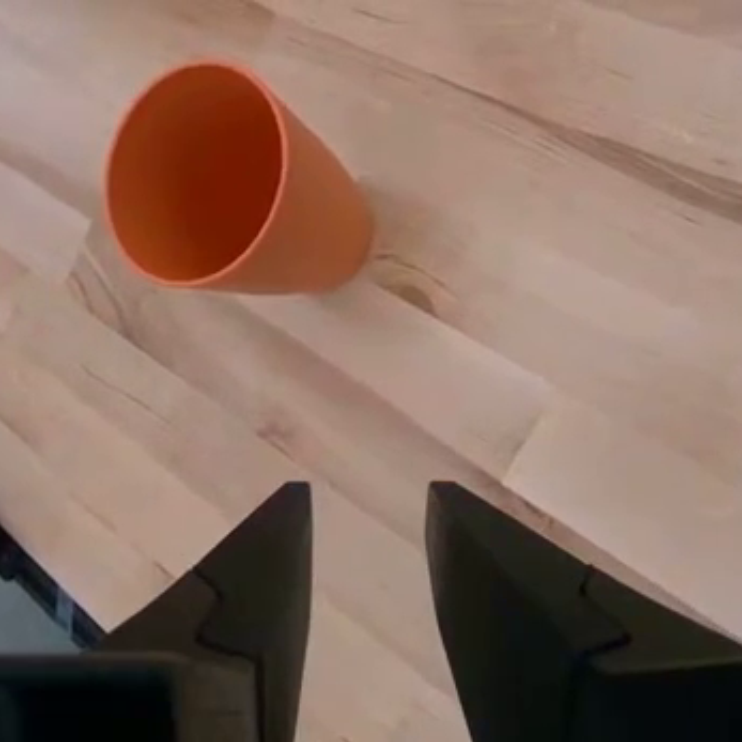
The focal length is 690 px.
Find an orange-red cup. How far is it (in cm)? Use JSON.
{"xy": [236, 204], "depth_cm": 31.4}
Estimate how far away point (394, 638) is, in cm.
31.3
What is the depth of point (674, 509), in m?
0.262
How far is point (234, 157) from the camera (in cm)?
29.3
